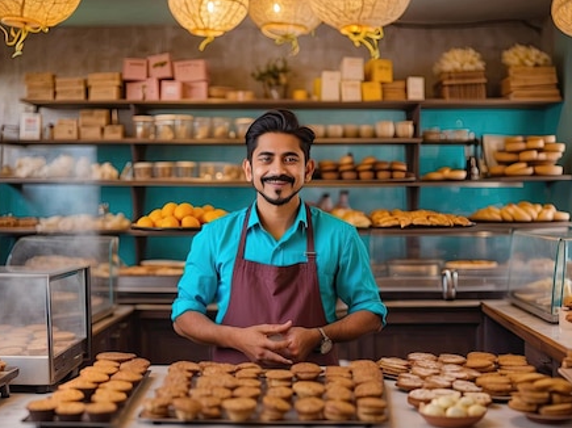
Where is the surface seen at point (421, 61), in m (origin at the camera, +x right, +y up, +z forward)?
(1.24, 1.41, 6.56)

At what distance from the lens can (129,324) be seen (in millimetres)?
4646

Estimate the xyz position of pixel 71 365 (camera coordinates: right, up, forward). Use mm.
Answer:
(-795, -564, 2632)

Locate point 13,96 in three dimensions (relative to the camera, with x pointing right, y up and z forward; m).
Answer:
(-2.54, 1.10, 6.69)

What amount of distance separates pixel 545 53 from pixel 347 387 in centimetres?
511

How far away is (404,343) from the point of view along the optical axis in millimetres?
4802

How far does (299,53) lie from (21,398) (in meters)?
4.86

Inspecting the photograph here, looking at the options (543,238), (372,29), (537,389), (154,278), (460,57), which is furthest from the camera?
(460,57)

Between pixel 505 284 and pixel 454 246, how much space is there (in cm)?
43

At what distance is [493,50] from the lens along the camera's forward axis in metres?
6.53

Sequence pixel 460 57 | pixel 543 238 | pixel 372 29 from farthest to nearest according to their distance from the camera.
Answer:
pixel 460 57 → pixel 543 238 → pixel 372 29

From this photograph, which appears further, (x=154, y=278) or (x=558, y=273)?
(x=154, y=278)

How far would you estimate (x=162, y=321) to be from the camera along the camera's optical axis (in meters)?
4.86

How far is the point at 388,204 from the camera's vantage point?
6554 mm

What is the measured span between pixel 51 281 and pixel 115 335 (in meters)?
1.69

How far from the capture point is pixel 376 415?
6.20 ft

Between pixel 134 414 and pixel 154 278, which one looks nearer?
pixel 134 414

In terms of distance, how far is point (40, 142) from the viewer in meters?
6.15

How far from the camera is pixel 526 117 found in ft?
21.5

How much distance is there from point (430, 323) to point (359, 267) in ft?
7.00

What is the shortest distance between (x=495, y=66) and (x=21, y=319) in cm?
520

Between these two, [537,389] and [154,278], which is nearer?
[537,389]

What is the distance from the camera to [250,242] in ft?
9.33
